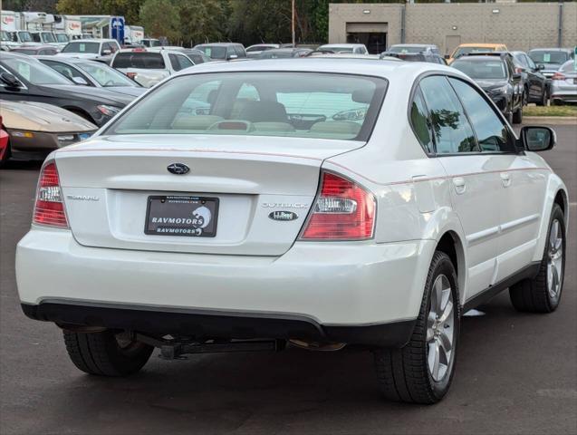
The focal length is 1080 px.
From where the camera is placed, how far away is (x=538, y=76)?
3250 centimetres

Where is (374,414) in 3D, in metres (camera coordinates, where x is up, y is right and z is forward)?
(-0.92, 0.40, 5.09)

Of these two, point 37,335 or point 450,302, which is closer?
point 450,302

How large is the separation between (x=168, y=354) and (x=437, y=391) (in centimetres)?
130

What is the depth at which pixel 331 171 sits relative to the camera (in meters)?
4.55

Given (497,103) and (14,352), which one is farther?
(497,103)

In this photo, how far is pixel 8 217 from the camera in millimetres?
11359

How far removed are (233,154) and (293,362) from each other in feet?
5.95

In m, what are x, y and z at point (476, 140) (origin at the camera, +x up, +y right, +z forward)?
(0.44, 1.08, 6.22)

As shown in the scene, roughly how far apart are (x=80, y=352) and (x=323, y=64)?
1975 mm

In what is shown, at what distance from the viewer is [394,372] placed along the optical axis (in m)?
4.99

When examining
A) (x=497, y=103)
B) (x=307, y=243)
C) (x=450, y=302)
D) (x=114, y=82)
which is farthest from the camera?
(x=497, y=103)

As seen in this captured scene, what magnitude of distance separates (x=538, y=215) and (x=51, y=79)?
1235 cm

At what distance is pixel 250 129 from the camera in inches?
205

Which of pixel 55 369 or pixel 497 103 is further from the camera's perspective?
pixel 497 103

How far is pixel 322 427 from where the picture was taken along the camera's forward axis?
490 centimetres

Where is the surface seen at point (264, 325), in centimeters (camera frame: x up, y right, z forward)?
(-45, -10, 453)

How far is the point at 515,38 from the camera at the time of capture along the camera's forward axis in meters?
72.0

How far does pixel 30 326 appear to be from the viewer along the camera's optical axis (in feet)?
22.2

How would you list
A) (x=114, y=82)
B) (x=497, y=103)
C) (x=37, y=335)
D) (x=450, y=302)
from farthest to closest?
1. (x=497, y=103)
2. (x=114, y=82)
3. (x=37, y=335)
4. (x=450, y=302)

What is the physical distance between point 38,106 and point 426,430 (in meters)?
12.1

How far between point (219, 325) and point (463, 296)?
5.10 feet

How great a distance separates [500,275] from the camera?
20.2ft
